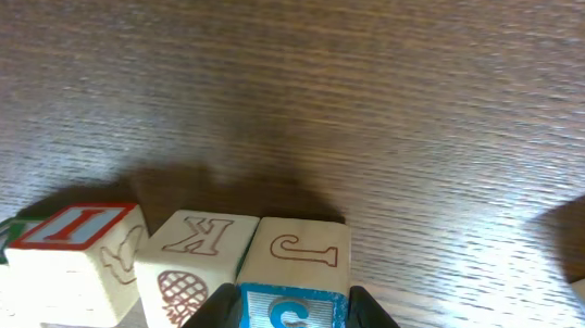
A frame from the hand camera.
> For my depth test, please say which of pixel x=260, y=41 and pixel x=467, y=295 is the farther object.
pixel x=467, y=295
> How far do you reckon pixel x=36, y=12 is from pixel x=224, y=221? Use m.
0.086 meters
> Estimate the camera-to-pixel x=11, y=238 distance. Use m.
0.119 meters
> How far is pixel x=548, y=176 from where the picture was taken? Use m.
0.101 meters
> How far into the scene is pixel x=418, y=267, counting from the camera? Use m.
0.119 meters
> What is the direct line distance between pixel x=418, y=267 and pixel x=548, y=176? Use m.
0.048 meters
